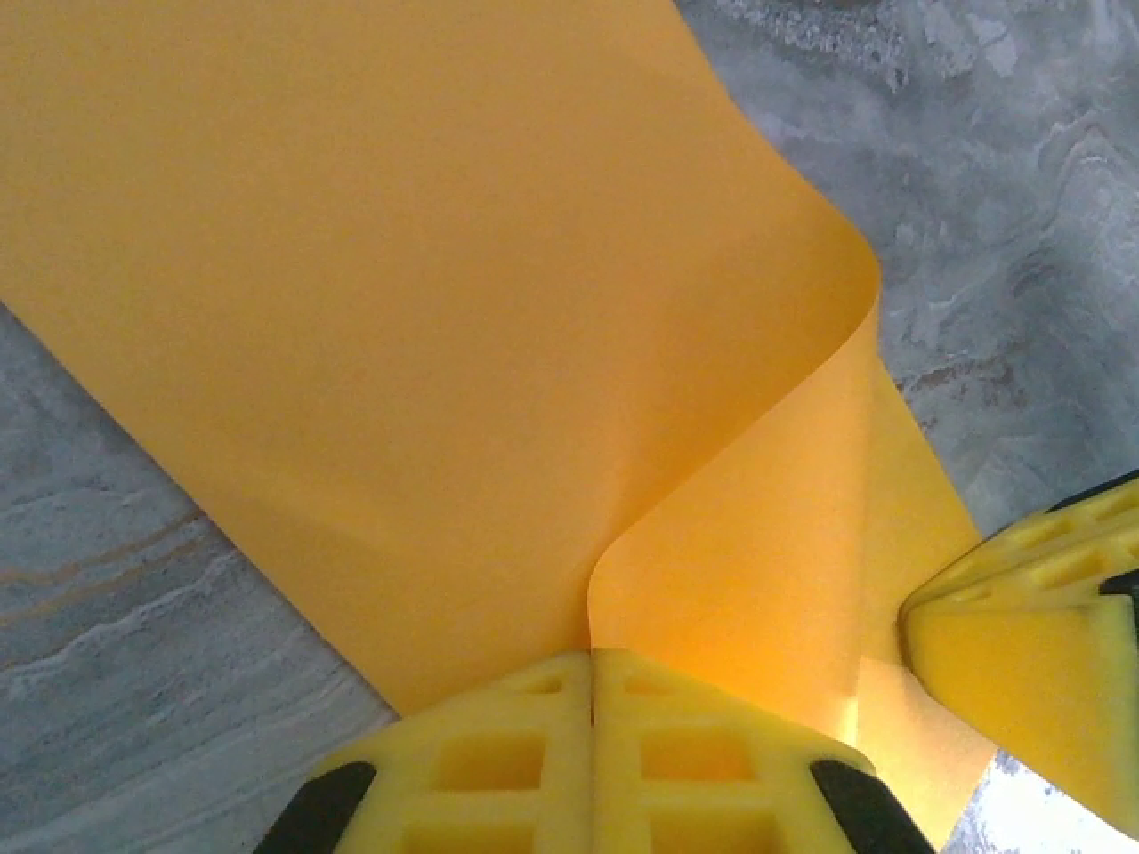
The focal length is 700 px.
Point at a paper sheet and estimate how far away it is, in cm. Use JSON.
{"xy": [456, 294], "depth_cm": 9.0}
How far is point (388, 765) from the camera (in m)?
0.063
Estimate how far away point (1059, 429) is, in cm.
15.4
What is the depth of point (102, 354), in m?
0.073
